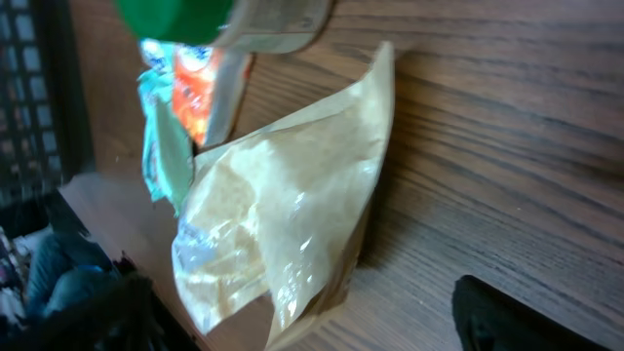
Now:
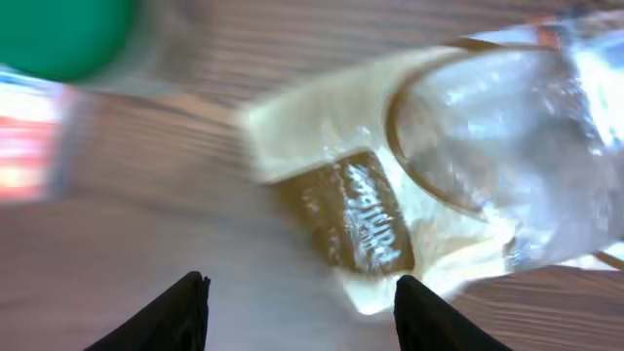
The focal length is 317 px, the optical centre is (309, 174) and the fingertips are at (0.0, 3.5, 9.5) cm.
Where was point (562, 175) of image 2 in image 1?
out of view
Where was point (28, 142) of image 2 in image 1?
[197, 97]
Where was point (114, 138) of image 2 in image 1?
[258, 93]
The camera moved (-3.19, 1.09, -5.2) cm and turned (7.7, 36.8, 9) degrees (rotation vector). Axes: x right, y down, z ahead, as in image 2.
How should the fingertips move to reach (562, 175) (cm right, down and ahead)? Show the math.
In image 1: out of view, so can't triangulate
Depth ≈ 19.1 cm
Right of the camera ≈ 15.4 cm
Down from the camera ≈ 0.0 cm
From the fingertips = (right, down, depth) − fingertips = (15.4, 0.0, 19.1) − (0.0, 3.5, 9.5) = (15.4, -3.5, 9.6) cm
Would closing now pinch that exact spot? no
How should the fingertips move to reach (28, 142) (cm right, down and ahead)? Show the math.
In image 1: (197, 97)
Lens distortion: small
With the camera's turn undone = (197, 97) rotated by (-7.7, -36.8, -9) degrees = (-173, 159)
Shift in x = -173 − 28 = -201 px
Pixels from centre = -173 − 309 = -482 px
Depth = (focal length × move right − pixels from centre × move ahead) / shift = (317 × (-3.19) − (-482) × (-5.2)) / (-201) = (-1011.23 − 2506.4) / (-201) = -3517.63 / (-201) = 17.5 cm
Right of the camera ≈ -15.7 cm
Down from the camera ≈ -1.8 cm
From the fingertips = (right, down, depth) − fingertips = (-15.7, -1.8, 17.5) − (0.0, 3.5, 9.5) = (-15.7, -5.3, 8.0) cm
Would closing now pinch that exact spot? no
